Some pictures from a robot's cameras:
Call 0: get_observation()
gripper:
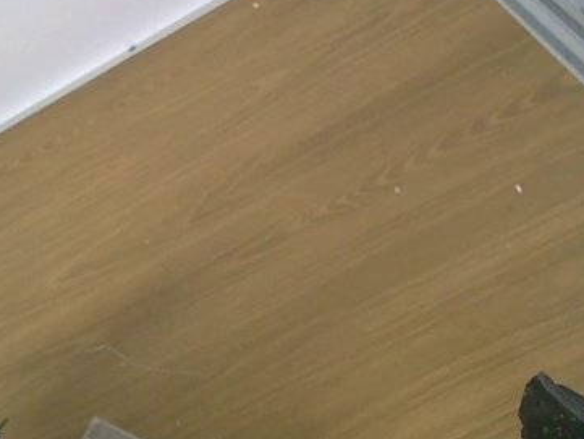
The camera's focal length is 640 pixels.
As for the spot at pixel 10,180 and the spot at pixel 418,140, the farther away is the spot at pixel 10,180.
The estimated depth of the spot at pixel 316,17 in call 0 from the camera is 0.612 meters.
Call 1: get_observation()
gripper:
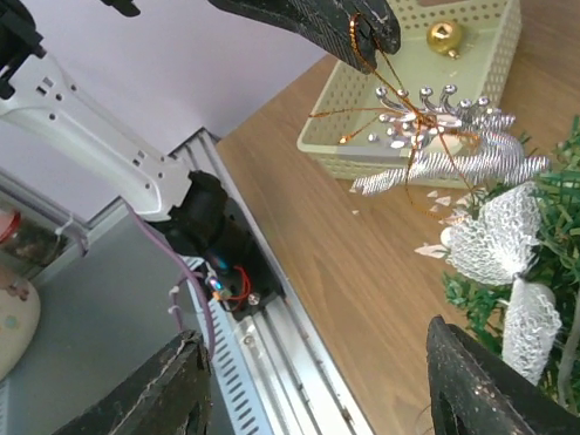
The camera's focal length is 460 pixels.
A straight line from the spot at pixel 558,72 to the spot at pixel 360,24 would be 0.525 meters long.
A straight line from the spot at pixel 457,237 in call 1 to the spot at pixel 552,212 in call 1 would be 0.061 meters long.
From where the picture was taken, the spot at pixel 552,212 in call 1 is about 0.172 meters away.
